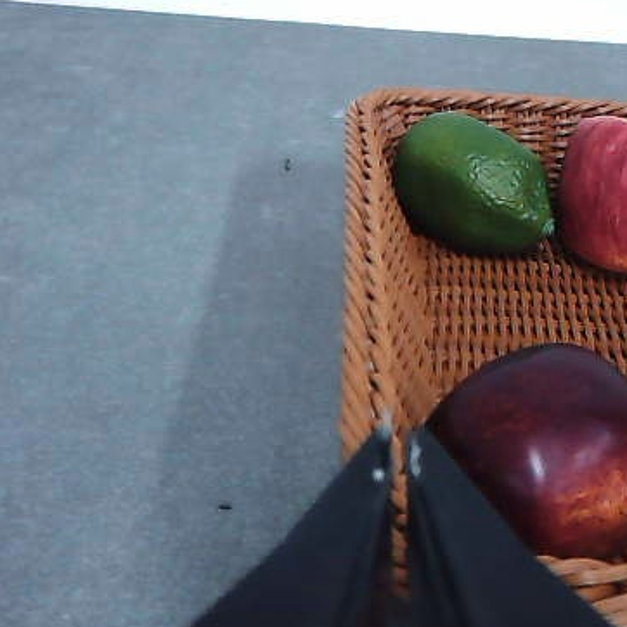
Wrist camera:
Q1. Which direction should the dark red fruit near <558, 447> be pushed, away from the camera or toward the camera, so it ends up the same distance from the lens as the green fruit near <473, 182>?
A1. Away from the camera

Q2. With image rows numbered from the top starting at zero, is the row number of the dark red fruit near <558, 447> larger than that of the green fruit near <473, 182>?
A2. Yes

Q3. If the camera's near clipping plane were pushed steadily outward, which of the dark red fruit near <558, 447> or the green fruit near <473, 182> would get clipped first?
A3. The dark red fruit

